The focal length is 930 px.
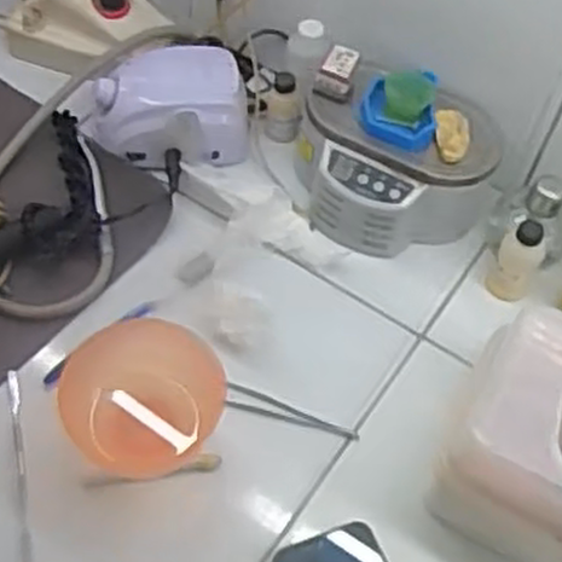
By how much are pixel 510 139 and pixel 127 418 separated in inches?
17.32

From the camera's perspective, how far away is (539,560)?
27.20 inches

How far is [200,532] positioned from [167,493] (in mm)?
39

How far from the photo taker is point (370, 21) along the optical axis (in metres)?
0.86

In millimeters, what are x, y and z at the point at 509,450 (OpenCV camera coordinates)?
(152, 112, 645)

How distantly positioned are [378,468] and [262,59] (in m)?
0.45

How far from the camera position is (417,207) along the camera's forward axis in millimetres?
855

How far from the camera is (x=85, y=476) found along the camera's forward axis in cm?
72.1

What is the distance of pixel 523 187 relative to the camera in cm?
88.9

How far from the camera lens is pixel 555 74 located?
826mm

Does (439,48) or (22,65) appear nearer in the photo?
(439,48)

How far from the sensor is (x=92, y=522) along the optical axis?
2.329 ft

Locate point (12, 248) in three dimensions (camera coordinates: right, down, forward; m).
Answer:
(-0.237, -0.029, 0.802)

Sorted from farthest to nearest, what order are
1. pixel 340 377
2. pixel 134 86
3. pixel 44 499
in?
pixel 134 86, pixel 340 377, pixel 44 499

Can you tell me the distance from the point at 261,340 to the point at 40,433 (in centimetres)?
19.8

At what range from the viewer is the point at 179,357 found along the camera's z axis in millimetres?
722

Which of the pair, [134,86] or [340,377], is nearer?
[340,377]

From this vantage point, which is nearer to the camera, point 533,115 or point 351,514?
point 351,514

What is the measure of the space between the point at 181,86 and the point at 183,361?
29.9 centimetres

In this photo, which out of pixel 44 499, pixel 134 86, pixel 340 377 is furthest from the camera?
pixel 134 86

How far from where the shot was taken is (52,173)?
2.872ft

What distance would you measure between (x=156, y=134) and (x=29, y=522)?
36.3cm

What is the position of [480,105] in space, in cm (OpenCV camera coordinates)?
(18.5, -16.4, 87.7)
